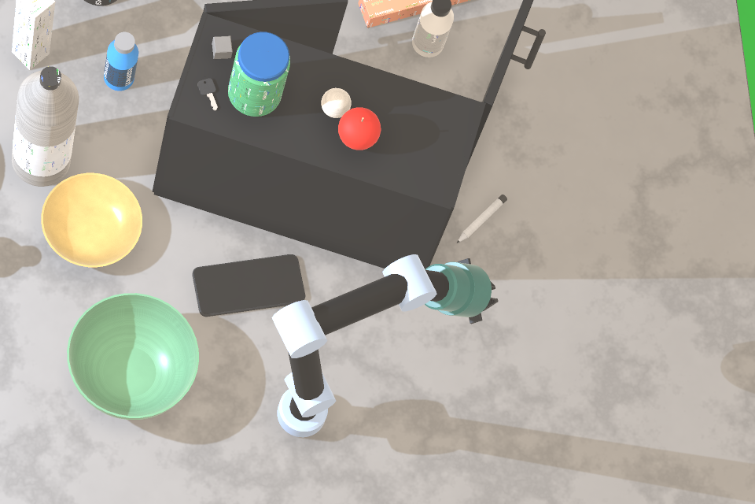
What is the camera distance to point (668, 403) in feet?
17.113

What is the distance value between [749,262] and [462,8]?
0.594 metres

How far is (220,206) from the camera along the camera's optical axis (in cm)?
519.3

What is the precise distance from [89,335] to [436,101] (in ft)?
2.015

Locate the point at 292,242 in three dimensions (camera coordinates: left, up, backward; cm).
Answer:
(12.8, 1.4, -522.6)

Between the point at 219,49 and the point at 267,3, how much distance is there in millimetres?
114

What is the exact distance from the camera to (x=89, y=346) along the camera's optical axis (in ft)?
16.738

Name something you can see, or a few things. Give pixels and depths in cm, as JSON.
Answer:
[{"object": "box", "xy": [32, 31], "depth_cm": 513.8}, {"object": "bottle", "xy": [44, 127], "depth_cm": 499.2}]

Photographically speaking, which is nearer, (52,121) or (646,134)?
(52,121)

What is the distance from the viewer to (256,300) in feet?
16.985

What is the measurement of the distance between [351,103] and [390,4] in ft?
1.279

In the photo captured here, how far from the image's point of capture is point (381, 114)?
5.000m

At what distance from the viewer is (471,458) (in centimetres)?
514.3

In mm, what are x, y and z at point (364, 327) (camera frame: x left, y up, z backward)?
(19, -112, -5194)

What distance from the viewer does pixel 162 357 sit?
5126 millimetres

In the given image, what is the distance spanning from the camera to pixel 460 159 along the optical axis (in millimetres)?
4992
